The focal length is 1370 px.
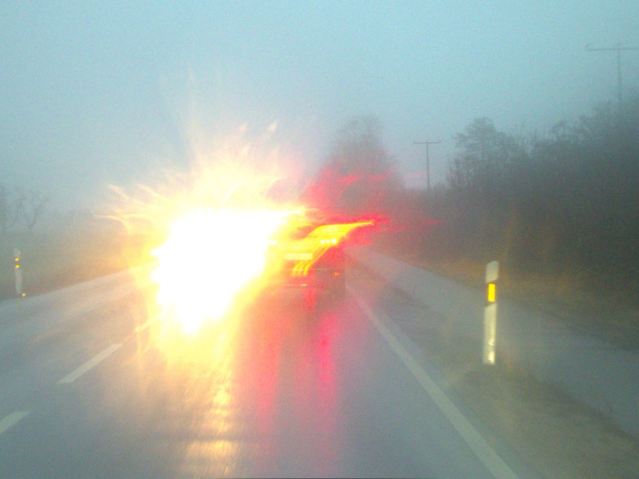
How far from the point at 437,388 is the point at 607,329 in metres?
9.67

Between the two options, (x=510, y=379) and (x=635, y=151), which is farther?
(x=635, y=151)

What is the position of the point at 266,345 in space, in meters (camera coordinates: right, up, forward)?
(-0.95, -1.87, 24.31)

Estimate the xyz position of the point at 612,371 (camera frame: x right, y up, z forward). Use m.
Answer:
(3.27, -1.46, 15.28)

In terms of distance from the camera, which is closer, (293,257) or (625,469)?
(625,469)

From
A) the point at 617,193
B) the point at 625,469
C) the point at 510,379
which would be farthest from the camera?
the point at 617,193

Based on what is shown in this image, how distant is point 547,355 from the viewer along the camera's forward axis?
568 inches

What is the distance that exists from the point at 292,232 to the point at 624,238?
6.93m

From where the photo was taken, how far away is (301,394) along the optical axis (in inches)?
955

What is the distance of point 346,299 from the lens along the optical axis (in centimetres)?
2438

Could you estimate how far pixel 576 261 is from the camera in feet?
105

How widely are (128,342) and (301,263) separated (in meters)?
7.94

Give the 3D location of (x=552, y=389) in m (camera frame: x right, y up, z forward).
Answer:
(2.23, -1.42, 13.07)

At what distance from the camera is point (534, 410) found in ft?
39.2

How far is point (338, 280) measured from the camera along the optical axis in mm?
24346

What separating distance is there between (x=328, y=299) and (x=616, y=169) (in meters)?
7.07

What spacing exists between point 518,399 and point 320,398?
1170 cm

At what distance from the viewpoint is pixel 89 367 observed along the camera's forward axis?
13.8m

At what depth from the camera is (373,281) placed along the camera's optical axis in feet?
79.9

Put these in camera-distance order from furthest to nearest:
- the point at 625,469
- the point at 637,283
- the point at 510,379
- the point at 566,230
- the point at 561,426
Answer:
the point at 566,230
the point at 637,283
the point at 510,379
the point at 561,426
the point at 625,469

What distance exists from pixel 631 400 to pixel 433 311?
2.47 meters

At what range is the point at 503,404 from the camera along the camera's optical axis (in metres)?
11.6

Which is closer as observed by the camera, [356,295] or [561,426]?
[561,426]
